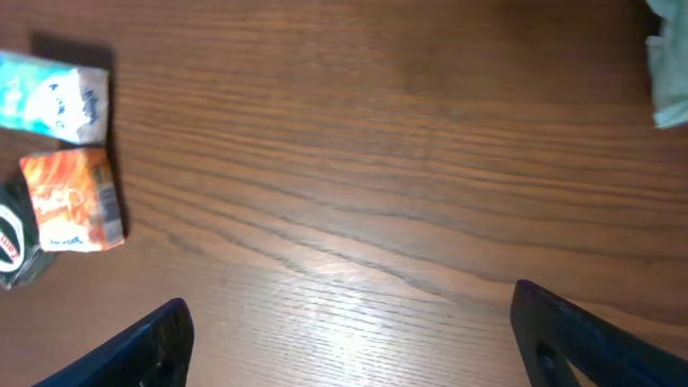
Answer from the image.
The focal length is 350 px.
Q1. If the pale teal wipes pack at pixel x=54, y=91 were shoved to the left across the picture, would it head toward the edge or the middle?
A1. the edge

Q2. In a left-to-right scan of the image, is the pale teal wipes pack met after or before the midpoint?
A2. before

